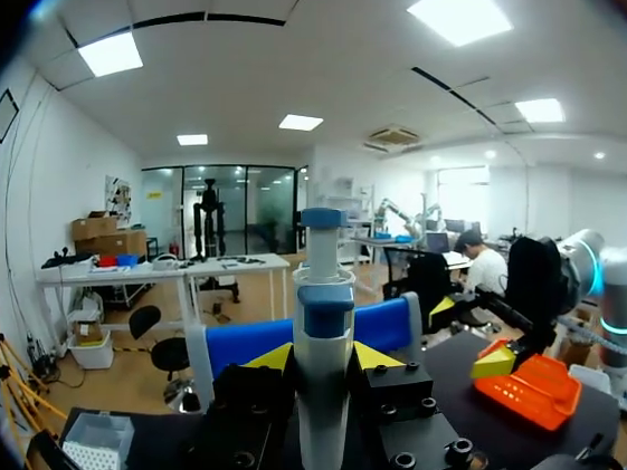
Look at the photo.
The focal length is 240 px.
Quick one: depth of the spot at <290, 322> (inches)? It's about 9.6 inches away.
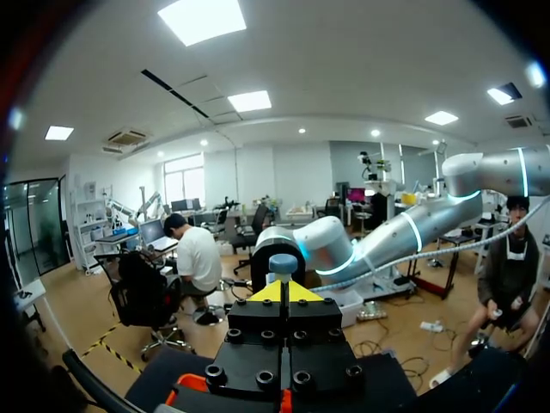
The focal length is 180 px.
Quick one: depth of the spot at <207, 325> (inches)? It's about 56.5 inches away.
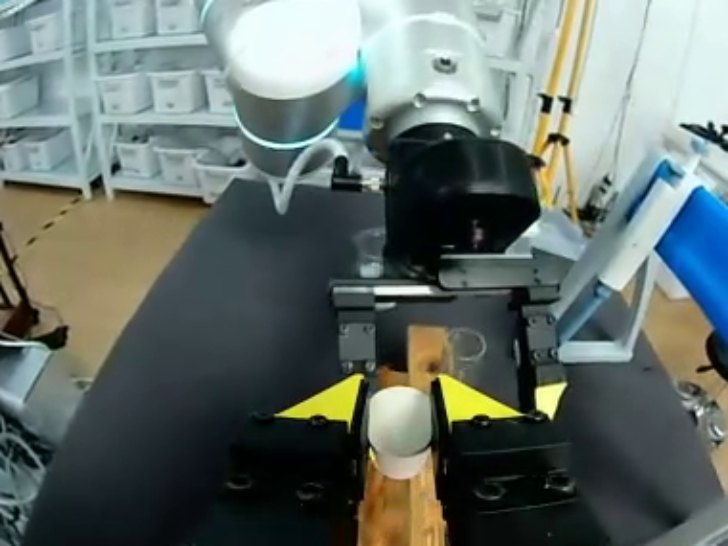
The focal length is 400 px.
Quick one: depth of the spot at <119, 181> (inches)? It's about 83.6 inches away.
